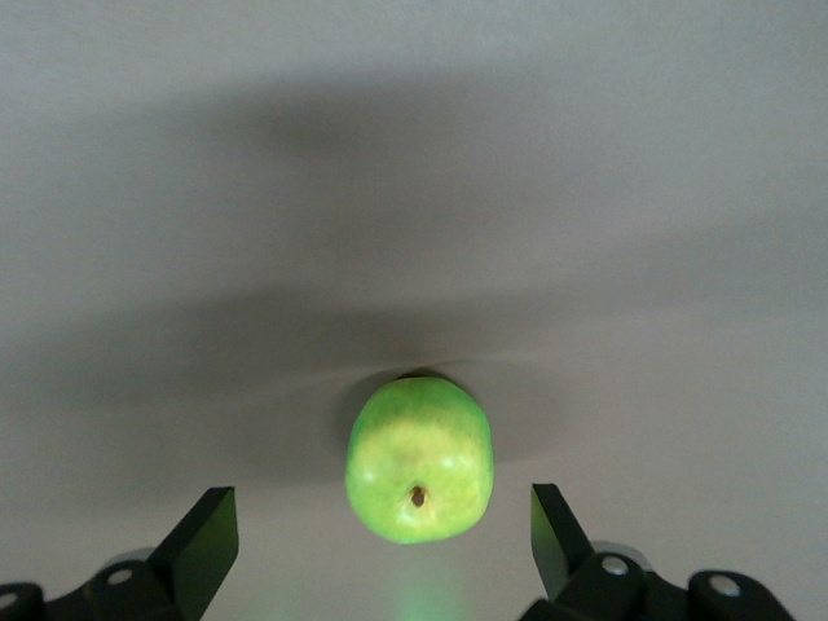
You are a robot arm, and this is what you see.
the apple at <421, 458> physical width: 0.074 metres
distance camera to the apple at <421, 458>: 0.234 metres
